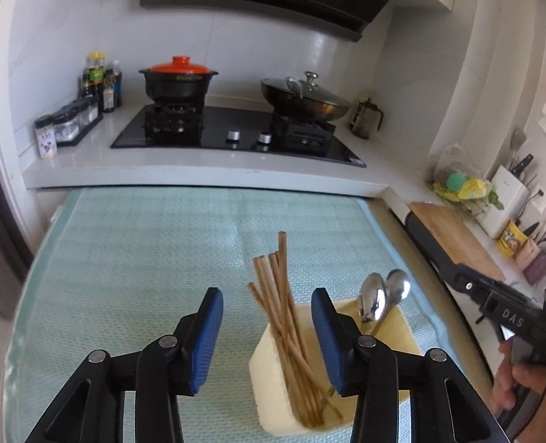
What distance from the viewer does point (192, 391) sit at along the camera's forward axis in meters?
0.06

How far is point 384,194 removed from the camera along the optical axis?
70.5 centimetres

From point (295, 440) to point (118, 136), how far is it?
0.77m

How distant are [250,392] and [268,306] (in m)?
0.15

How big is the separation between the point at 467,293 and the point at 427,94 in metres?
0.89

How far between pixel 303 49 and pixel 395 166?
24.63 inches

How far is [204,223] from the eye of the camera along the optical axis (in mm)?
470

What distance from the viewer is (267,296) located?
208mm

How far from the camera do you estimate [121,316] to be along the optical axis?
286mm

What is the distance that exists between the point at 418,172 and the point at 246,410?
928 millimetres

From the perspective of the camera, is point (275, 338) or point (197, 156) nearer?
point (275, 338)

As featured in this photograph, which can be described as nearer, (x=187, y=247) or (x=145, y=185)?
(x=187, y=247)

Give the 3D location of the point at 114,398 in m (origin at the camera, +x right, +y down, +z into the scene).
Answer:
(-0.053, 0.059, 0.054)

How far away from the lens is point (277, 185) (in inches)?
23.66

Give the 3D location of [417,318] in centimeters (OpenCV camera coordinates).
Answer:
(28.7, 18.7, 40.0)

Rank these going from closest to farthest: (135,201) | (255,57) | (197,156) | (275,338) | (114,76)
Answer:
(275,338), (135,201), (197,156), (114,76), (255,57)

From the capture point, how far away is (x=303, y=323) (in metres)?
0.23

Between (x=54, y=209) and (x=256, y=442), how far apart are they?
24.88 inches

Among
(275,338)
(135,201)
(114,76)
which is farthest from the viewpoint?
(114,76)

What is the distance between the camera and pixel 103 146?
1.700ft

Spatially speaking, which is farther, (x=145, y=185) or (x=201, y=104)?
(x=201, y=104)

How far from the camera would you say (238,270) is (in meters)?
0.41

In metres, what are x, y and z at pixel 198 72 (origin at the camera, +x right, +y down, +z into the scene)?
(-0.210, -0.435, 0.598)
